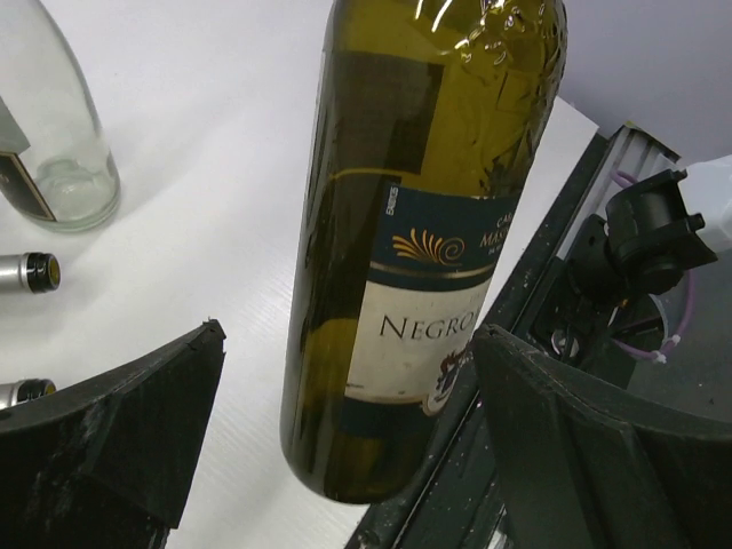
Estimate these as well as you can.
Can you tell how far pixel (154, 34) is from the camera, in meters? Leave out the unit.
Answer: 0.493
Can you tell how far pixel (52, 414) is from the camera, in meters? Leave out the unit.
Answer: 0.078
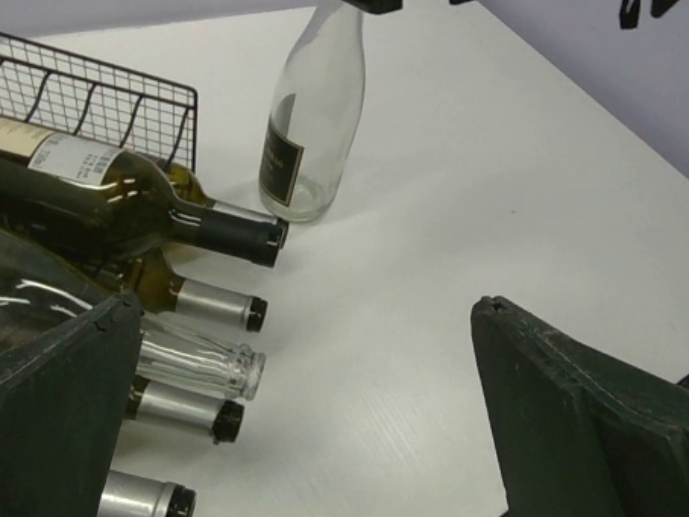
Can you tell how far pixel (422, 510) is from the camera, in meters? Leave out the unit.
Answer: 0.468
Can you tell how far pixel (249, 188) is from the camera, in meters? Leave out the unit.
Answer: 0.632
